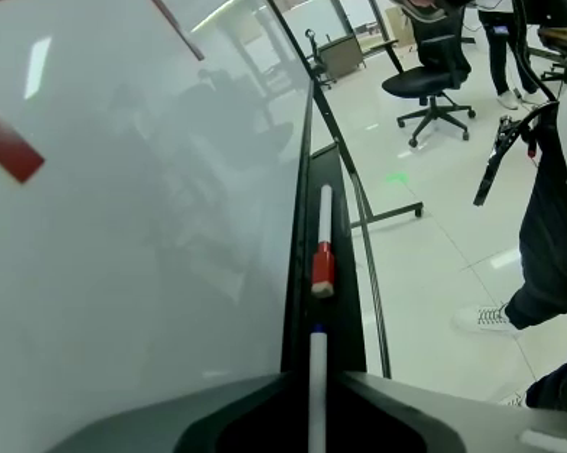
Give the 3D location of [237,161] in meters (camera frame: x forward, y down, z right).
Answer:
(0.145, -0.043, -0.030)

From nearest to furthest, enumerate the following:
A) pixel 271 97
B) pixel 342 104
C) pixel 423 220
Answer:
pixel 271 97 < pixel 423 220 < pixel 342 104

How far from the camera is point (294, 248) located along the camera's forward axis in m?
0.17

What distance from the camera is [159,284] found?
7.2 centimetres

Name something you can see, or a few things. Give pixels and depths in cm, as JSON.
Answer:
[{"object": "long black tray", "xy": [346, 282], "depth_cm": 13.6}]

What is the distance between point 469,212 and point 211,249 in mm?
1338

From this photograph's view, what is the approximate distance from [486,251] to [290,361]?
115.0 centimetres

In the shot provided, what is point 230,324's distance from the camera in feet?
0.30

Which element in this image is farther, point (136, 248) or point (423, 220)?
point (423, 220)

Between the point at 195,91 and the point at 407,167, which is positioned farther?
the point at 407,167

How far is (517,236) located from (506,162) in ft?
2.03

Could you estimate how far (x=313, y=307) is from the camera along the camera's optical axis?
13.4 centimetres

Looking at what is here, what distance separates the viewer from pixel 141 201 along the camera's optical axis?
3.02 inches

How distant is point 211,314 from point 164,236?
0.119 feet

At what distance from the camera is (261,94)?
0.740 feet

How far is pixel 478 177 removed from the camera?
1050 millimetres

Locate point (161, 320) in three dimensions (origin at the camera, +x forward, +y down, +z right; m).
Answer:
(0.066, 0.030, -0.042)

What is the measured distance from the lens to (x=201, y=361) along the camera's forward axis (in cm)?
7.1
